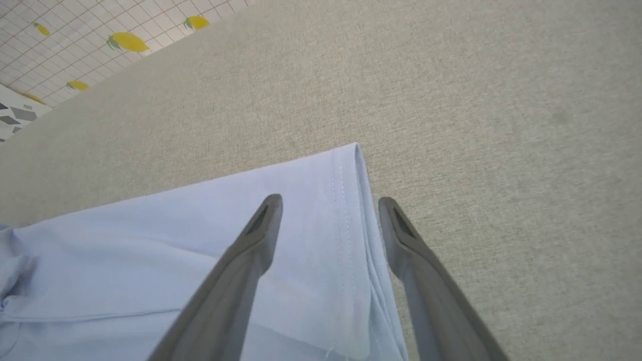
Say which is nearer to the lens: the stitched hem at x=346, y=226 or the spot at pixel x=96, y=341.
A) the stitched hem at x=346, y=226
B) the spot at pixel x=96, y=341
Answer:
A
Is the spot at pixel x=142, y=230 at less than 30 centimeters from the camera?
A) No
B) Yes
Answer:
B
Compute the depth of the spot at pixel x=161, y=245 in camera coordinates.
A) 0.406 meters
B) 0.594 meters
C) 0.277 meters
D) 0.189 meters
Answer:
D
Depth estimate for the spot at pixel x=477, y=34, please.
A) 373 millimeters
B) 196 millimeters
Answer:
B
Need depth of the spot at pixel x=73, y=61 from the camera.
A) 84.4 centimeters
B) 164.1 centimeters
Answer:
A
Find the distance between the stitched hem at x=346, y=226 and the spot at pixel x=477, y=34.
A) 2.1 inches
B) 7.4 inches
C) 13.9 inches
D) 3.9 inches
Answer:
B
